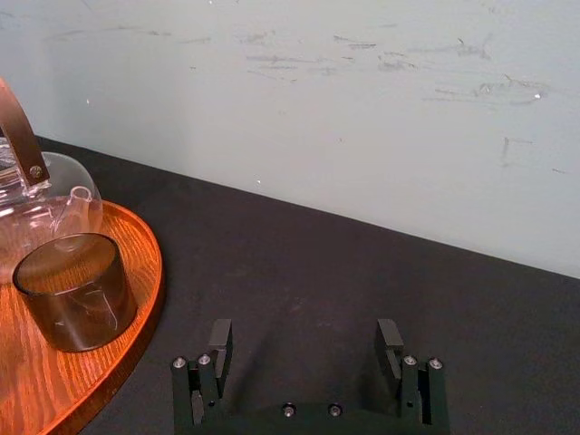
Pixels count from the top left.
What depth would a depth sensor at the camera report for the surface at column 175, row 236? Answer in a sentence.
I'd estimate 376 millimetres.

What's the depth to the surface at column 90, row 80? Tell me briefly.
About 505 millimetres.

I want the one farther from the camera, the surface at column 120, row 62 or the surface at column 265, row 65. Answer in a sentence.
The surface at column 120, row 62 sits farther back.

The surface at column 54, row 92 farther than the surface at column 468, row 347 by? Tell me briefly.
By about 287 millimetres.

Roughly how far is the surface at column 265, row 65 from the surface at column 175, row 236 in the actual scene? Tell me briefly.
Around 204 millimetres, point to point.

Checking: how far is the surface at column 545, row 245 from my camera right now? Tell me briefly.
Maybe 338 millimetres.

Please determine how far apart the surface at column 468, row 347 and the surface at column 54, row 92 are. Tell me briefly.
Estimated: 650 millimetres.

